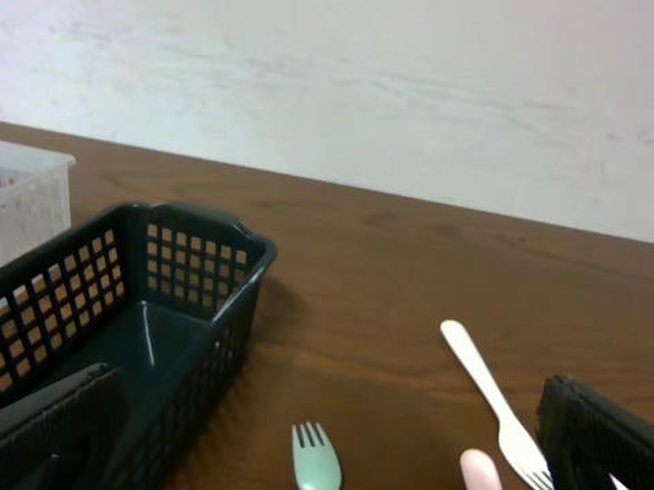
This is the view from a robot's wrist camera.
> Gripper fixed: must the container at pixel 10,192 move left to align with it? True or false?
False.
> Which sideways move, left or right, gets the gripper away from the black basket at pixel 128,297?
Right.
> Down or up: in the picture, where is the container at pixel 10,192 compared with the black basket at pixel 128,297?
Up.
